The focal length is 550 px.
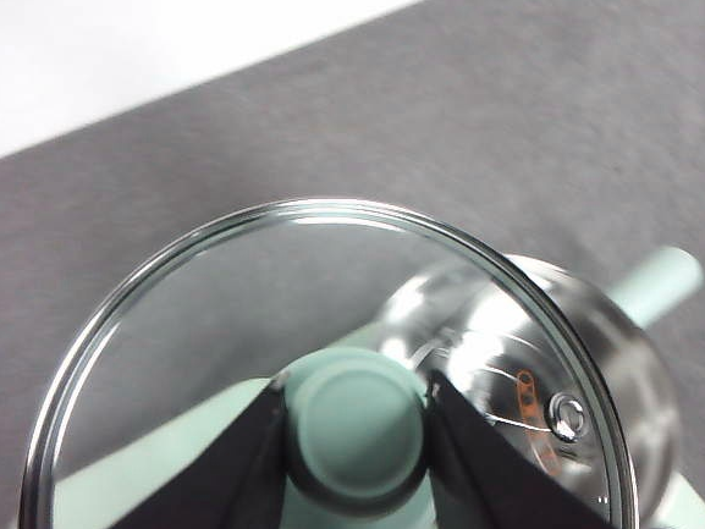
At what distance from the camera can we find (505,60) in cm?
58.8

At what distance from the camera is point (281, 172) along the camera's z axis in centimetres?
50.3

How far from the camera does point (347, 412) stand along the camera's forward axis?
0.345ft

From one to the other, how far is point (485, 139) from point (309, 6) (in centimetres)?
21.9

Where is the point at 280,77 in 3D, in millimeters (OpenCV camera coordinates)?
(-72, -188, 556)

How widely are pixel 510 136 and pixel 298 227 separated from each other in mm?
416

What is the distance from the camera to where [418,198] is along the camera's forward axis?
0.500 metres

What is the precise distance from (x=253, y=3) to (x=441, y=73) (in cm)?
19.8

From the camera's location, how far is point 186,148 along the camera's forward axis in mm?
509

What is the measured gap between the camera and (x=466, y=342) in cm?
17.4

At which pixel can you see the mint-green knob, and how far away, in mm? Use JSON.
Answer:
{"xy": [356, 425], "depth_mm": 104}

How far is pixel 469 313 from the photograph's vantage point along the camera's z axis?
0.572 feet

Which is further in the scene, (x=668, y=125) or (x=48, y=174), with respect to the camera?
(x=668, y=125)

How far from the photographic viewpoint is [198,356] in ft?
1.318

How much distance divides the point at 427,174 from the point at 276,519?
1.426 ft

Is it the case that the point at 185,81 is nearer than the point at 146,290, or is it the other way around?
the point at 146,290

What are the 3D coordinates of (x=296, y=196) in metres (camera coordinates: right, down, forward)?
(-0.050, -0.061, 0.493)
